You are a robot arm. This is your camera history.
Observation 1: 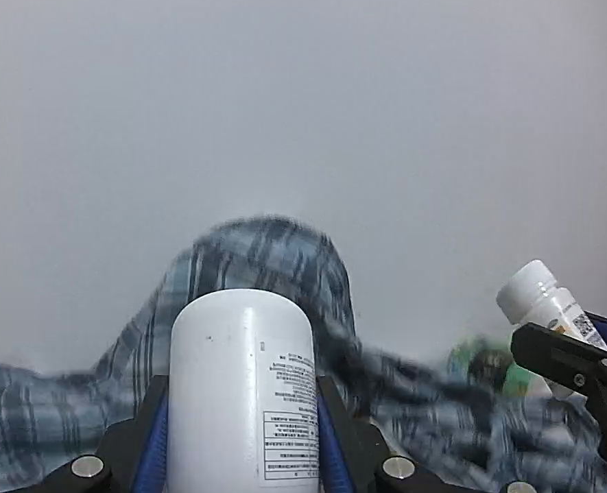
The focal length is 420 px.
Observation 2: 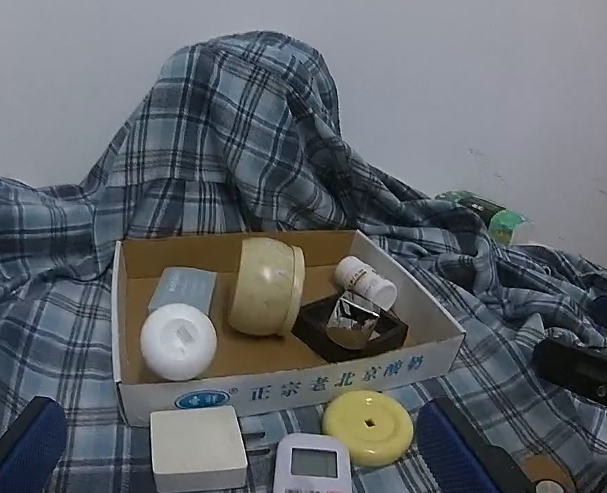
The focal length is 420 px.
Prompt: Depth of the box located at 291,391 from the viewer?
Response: Approx. 24.7 cm.

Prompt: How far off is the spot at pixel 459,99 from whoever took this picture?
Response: Approx. 62.2 cm.

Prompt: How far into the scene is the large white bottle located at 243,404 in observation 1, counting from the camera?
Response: Approx. 9.3 cm.

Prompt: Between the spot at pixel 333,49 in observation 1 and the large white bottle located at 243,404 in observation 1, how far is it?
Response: Approx. 49.5 cm.

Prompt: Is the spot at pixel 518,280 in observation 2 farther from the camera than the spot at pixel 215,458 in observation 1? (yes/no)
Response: Yes.

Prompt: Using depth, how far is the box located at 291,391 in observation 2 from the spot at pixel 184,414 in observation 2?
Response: Approx. 6.7 cm.

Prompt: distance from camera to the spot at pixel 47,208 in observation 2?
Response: Approx. 33.7 cm.

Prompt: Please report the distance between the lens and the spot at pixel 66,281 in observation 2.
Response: Approx. 31.8 cm.

